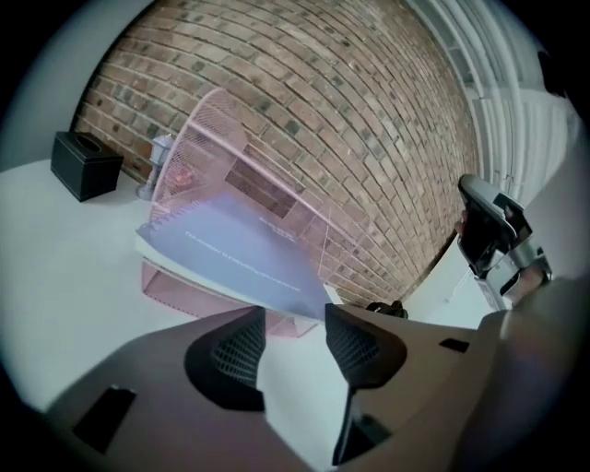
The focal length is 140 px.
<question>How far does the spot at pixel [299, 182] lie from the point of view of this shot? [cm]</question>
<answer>42.9 centimetres</answer>
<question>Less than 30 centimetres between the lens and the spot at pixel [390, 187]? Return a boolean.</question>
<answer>False</answer>
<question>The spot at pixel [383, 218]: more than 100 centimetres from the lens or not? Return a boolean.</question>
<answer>False</answer>
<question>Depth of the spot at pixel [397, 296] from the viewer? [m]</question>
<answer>1.003 metres</answer>
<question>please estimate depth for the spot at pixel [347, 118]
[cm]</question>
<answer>36.0 centimetres</answer>
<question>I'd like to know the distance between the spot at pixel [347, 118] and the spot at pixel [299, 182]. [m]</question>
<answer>0.278 metres</answer>
